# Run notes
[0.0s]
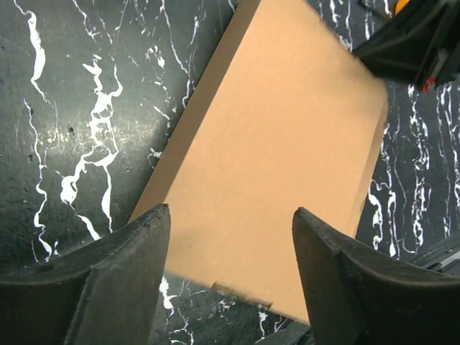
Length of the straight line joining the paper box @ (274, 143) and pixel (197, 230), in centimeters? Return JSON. {"value_cm": 9.8}
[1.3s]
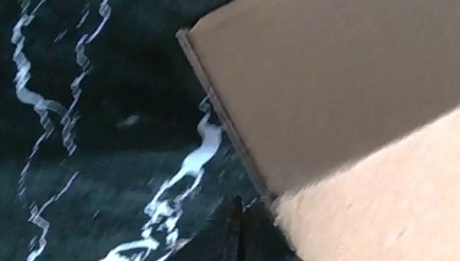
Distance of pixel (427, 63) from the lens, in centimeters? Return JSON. {"value_cm": 10.1}
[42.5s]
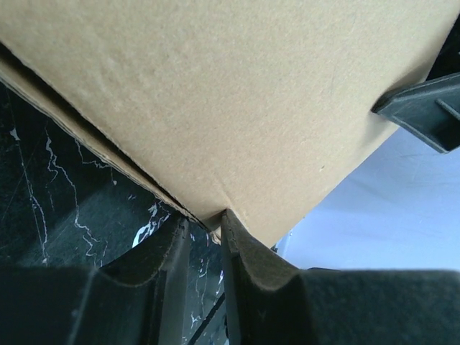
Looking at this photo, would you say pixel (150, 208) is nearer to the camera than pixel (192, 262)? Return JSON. {"value": true}
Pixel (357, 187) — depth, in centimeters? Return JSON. {"value_cm": 71.1}
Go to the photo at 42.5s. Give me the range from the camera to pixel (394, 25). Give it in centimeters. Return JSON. {"value_cm": 14.8}
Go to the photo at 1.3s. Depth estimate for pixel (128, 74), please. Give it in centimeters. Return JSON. {"value_cm": 13.6}
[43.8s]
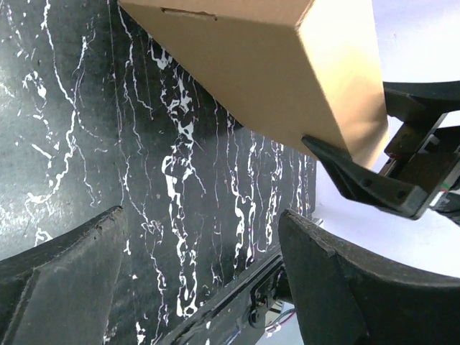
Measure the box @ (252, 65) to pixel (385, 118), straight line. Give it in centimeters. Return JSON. {"value_cm": 14.8}
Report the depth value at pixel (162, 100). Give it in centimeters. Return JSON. {"value_cm": 32.8}
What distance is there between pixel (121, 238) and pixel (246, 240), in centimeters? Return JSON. {"value_cm": 40.1}
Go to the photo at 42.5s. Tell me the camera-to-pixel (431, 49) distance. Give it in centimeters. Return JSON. {"value_cm": 19.2}
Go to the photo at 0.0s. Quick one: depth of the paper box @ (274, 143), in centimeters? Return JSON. {"value_cm": 26.4}
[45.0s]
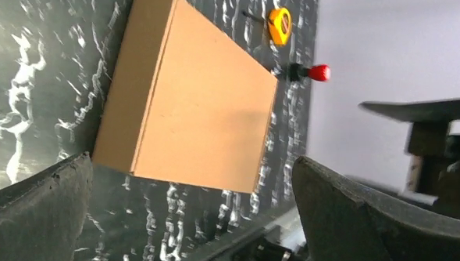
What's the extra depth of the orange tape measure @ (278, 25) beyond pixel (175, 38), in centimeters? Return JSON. {"value_cm": 29.2}
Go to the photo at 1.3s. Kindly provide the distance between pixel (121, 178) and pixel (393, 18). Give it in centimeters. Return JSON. {"value_cm": 9.1}
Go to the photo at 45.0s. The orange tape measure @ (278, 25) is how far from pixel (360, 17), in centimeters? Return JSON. {"value_cm": 31.7}
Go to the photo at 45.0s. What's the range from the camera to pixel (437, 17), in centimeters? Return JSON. {"value_cm": 75.4}
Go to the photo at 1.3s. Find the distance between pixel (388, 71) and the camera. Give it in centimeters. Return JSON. {"value_cm": 10.3}
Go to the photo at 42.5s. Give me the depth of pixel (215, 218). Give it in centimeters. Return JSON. {"value_cm": 15.6}
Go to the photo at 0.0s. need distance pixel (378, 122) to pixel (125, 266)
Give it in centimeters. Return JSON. {"value_cm": 33.1}
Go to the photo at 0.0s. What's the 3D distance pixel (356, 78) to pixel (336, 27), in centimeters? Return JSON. {"value_cm": 11.7}
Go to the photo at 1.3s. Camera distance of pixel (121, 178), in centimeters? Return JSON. {"value_cm": 15.9}
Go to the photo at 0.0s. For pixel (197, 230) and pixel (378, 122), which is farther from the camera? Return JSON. {"value": "pixel (378, 122)"}
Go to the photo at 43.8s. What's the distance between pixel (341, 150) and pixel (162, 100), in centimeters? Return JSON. {"value_cm": 18.8}
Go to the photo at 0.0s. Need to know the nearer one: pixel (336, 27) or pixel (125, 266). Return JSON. {"value": "pixel (125, 266)"}
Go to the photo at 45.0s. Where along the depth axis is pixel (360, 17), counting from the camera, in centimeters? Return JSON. {"value_cm": 83.0}
